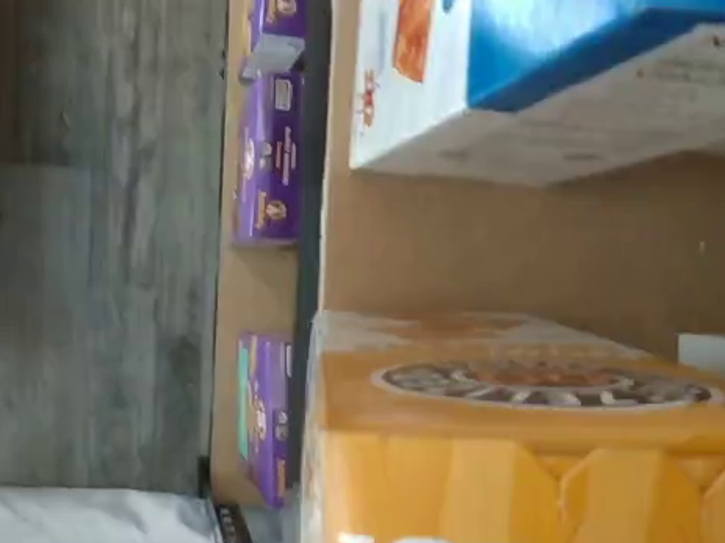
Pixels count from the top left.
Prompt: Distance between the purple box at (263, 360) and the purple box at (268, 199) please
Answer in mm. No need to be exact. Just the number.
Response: 141

